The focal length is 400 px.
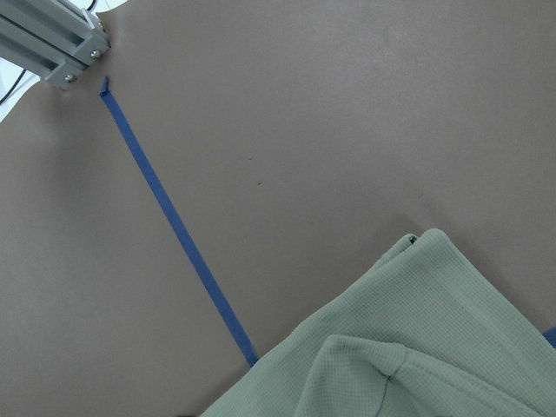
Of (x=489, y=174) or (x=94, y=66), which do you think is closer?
(x=489, y=174)

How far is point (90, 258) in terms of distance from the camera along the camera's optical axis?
34.6 cm

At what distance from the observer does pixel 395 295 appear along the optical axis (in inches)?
10.32

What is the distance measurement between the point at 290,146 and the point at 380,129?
0.216 feet

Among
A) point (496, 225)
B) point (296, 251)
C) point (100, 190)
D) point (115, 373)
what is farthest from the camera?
point (100, 190)

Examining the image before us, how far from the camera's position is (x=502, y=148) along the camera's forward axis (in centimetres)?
25.4

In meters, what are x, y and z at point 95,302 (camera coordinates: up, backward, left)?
(-0.081, -0.339, 0.155)

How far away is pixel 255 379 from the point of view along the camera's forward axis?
28.3cm

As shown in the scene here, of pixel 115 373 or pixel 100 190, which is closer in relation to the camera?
pixel 115 373

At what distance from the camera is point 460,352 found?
0.810ft

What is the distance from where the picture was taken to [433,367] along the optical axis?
0.25m

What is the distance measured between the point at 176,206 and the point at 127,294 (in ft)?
0.28

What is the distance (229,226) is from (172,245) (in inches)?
2.05

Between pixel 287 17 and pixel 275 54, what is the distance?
1.20 inches

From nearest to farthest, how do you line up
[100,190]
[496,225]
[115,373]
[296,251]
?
[496,225], [296,251], [115,373], [100,190]

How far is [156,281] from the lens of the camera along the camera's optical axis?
1.059 feet

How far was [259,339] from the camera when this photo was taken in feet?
0.95

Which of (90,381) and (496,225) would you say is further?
(90,381)

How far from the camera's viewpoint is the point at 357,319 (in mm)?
268

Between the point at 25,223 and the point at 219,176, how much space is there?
203 mm

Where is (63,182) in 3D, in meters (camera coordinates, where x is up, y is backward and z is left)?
(0.023, -0.366, 0.196)

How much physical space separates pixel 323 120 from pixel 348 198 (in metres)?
0.06

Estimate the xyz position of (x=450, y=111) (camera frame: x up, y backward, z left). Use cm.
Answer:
(6.4, -26.8, -11.4)
